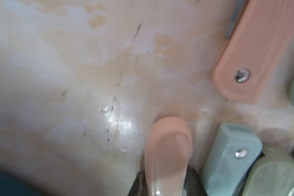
How should the TCP move, along its own three axes, to reach the pink fruit knife seen at (168,149)? A rough figure will do. Reply in plain English. Answer: The fingertips need to go 0 cm to the right, 3 cm up and 0 cm back.
